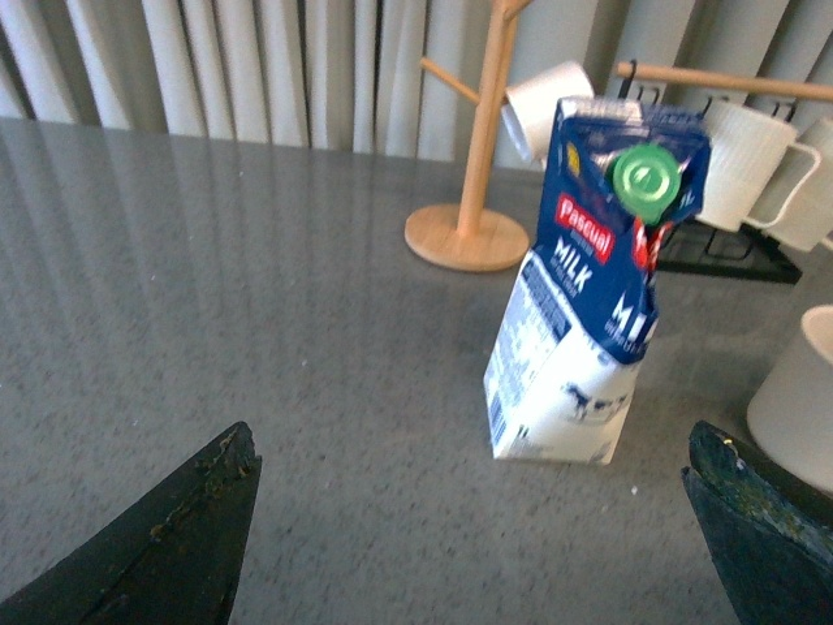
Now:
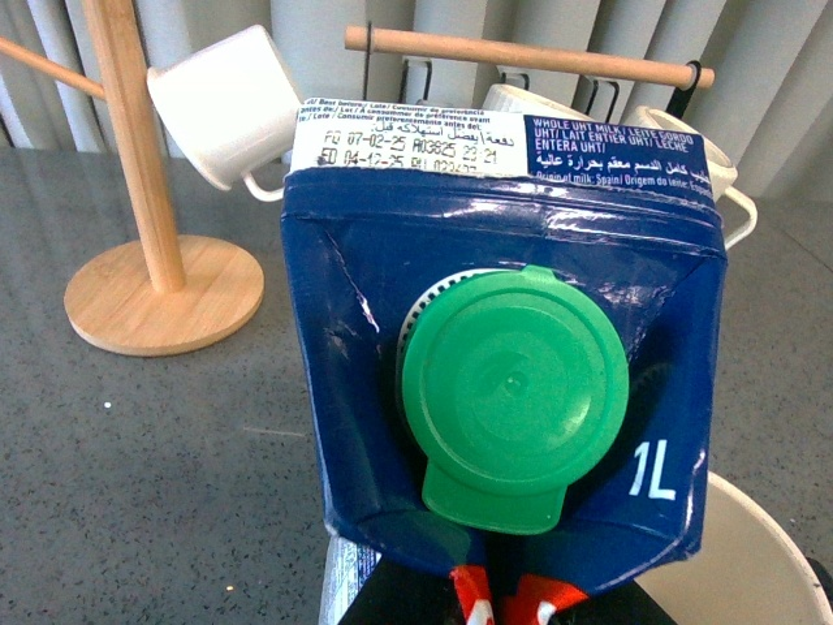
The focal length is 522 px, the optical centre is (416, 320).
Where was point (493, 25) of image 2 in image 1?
[681, 62]
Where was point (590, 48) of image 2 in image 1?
[757, 79]
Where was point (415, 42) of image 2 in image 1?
[664, 73]
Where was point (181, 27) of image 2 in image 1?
[456, 62]
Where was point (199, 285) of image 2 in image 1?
[487, 233]
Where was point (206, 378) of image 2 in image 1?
[509, 286]
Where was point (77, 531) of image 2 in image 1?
[473, 351]
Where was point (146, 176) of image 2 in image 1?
[486, 153]
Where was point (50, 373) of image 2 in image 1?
[413, 275]
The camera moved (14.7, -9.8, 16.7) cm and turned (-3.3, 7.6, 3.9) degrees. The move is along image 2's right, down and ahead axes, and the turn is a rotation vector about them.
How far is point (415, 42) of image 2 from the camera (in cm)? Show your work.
In image 1: (664, 73)
Lens distortion: small
Without the rotation = (664, 73) rotated by (3.3, -7.6, -3.9) degrees = (572, 35)
Disparity in x = 572 - 415 = 157 px
Pixels from centre = 572 - 416 = 156 px
Depth = (focal length * move right - pixels from centre * move ahead) / disparity = (522 * 14.7 - 156 * 16.7) / 157 = (7673.4 - 2605.2) / 157 = 5068.2 / 157 = 32.3 cm
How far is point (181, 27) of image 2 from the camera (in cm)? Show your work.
In image 1: (456, 62)
Lens distortion: small
Without the rotation = (456, 62) rotated by (3.3, -7.6, -3.9) degrees = (368, 23)
Disparity in x = 368 - 181 = 187 px
Pixels from centre = 368 - 416 = -48 px
Depth = (focal length * move right - pixels from centre * move ahead) / disparity = (522 * 14.7 - (-48) * 16.7) / 187 = (7673.4 - (-801.6)) / 187 = 8475 / 187 = 45.3 cm
